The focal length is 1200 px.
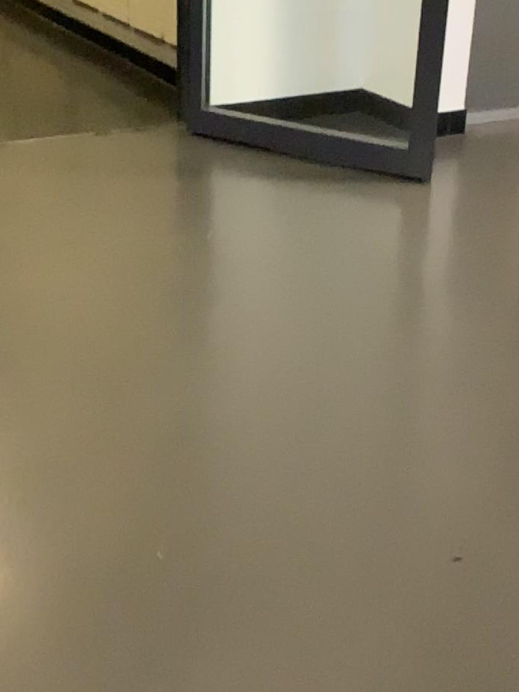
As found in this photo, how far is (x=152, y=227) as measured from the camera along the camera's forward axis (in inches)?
136

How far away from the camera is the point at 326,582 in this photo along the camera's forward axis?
77.8 inches

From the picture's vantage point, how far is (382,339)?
2.80 meters

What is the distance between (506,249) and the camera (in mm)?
3359

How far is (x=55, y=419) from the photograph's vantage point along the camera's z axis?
8.00 feet

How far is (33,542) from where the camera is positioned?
80.8 inches

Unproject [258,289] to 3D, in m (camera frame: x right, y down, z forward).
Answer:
(0.00, -0.14, 3.06)

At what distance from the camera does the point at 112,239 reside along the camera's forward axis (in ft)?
11.1

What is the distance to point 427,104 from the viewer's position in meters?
4.31

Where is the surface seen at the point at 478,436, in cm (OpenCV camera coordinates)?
(44, 18, 241)

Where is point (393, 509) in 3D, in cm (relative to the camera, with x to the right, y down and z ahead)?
(24, 29, 217)

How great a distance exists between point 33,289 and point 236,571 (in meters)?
1.26

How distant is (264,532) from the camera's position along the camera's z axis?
210 cm
